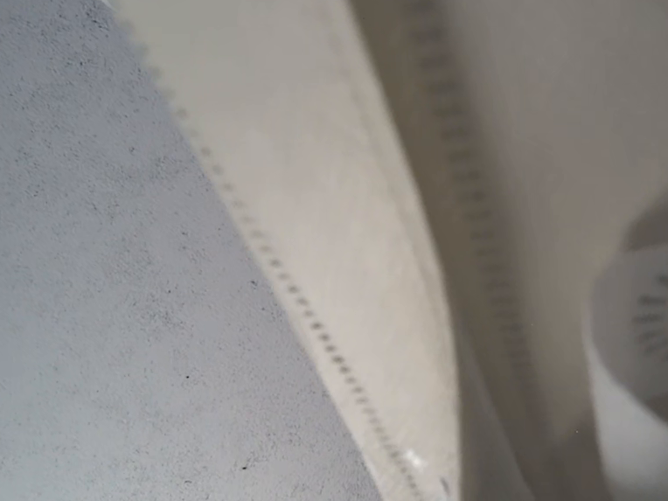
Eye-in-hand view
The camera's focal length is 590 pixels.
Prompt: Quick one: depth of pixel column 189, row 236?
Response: approximately 663 millimetres

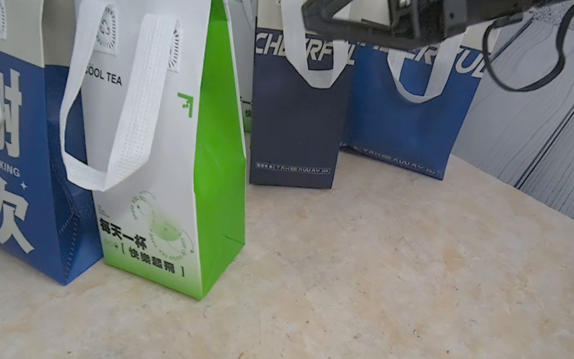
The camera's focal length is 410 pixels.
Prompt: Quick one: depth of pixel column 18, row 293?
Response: approximately 376 millimetres

